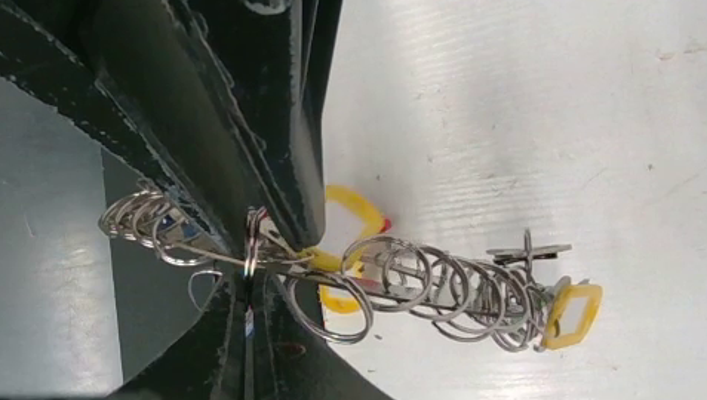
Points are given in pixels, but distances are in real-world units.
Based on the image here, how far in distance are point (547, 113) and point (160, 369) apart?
0.29 metres

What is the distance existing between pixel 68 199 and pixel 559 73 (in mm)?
294

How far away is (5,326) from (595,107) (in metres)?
0.37

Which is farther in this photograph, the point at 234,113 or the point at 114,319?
the point at 114,319

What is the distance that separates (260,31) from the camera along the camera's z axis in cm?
9.3

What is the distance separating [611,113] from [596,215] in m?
0.05

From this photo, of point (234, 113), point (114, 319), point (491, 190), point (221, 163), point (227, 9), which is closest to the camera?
point (227, 9)

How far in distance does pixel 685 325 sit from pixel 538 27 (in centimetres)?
16.2

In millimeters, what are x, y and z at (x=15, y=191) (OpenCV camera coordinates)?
(-222, -5, 393)

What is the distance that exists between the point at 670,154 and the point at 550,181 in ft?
0.18

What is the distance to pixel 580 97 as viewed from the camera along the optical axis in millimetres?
343

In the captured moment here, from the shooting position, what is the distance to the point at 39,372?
0.38m

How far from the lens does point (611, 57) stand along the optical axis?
342mm

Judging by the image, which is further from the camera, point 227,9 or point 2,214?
point 2,214

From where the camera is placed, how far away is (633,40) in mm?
341

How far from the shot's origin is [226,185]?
0.458 feet

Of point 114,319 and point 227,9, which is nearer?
point 227,9

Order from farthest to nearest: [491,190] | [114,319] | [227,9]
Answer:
[114,319] → [491,190] → [227,9]

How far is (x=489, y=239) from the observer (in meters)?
0.34

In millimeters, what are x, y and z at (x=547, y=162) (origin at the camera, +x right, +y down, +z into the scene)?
(96, -19, 342)

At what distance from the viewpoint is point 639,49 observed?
0.34 m

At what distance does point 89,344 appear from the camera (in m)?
0.38

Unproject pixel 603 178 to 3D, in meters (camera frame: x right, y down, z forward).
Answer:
(0.122, -0.010, 0.338)
